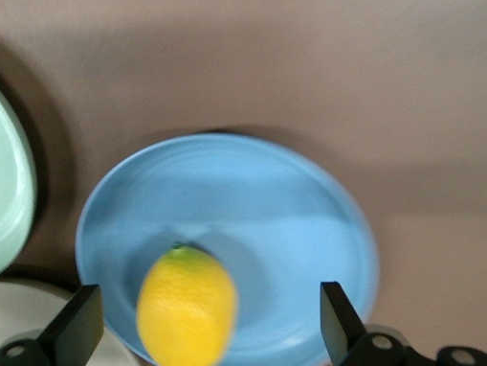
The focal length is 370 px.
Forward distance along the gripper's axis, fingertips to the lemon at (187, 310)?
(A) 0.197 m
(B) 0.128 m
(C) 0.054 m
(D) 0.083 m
C
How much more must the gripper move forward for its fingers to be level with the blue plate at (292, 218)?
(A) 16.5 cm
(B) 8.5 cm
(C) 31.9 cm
B
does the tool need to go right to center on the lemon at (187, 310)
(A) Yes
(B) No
B
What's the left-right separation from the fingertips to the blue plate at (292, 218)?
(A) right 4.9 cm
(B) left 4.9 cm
A
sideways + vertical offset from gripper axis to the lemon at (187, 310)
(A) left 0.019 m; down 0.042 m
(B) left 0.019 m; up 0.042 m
A
